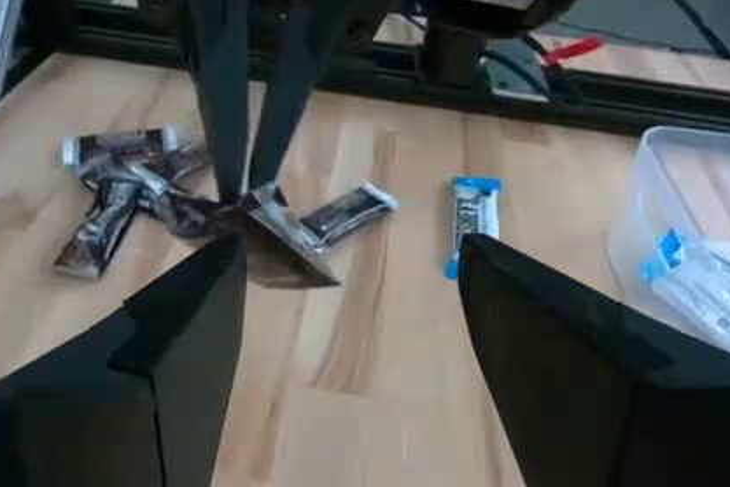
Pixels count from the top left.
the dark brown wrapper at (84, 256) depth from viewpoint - 32.1 cm.
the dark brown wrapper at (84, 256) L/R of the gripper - Left.
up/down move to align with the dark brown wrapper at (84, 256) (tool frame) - 10.3 cm down.
